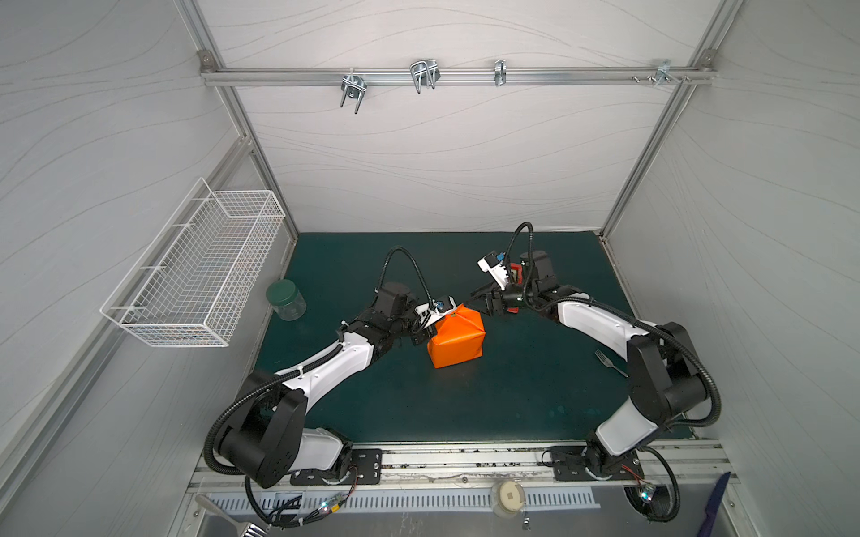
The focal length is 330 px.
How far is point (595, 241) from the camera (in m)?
1.246
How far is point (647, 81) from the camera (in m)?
0.813
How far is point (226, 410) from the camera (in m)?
0.411
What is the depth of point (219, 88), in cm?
84.2
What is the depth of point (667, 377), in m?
0.468
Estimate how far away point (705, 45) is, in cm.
78.8
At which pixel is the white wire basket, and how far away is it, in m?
(193, 283), 0.700 m
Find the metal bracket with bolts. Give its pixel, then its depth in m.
(664, 73), 0.786 m
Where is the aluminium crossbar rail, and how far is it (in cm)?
(684, 76), 81.6 cm
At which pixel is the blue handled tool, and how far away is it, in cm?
(715, 500), 71.2 cm
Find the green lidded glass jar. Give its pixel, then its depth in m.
(290, 304), 0.940 m
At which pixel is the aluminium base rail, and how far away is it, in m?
(486, 466), 0.764 m
